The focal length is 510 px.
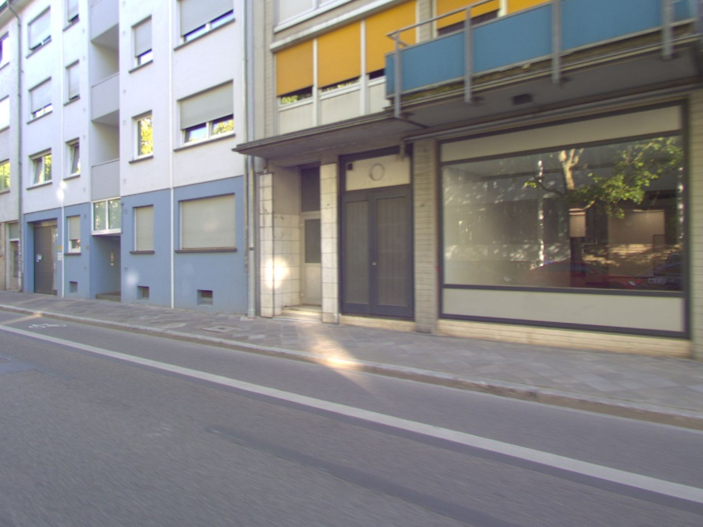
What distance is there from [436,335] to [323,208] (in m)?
4.19

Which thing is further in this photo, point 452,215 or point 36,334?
point 36,334

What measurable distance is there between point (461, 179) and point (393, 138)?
1505 mm

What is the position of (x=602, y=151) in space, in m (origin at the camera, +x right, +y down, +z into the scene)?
(3.90, -1.70, 8.30)

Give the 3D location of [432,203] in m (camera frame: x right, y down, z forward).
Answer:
(1.41, -1.03, 9.10)

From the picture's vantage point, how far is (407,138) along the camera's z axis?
925 cm

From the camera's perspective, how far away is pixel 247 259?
11.8 meters

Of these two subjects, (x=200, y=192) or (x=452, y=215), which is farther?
(x=200, y=192)

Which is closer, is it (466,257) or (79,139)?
(466,257)

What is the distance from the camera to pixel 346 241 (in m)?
10.3

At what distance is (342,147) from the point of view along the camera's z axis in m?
10.2

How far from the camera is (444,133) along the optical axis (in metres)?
8.88

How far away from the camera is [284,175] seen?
11.7m

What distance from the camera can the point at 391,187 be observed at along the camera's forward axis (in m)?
9.68

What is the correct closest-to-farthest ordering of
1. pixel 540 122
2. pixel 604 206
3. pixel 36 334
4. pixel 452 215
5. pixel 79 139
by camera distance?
pixel 540 122
pixel 452 215
pixel 36 334
pixel 79 139
pixel 604 206

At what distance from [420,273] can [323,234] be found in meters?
3.30

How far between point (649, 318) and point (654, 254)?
785 inches

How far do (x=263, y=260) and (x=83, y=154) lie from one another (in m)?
10.1

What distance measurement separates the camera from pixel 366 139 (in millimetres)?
9732

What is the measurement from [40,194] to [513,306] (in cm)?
1915

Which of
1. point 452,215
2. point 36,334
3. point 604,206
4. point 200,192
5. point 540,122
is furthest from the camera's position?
point 604,206

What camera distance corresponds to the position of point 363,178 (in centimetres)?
1009

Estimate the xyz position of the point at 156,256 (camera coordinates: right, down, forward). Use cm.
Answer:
(-573, -21, 1435)
